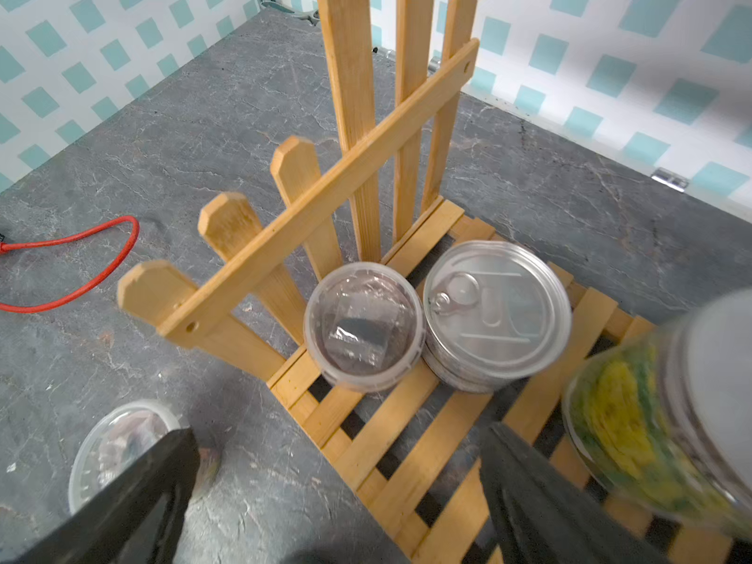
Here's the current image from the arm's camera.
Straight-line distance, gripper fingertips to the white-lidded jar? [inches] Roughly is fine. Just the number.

5

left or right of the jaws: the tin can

right

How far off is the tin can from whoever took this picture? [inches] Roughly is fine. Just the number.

7

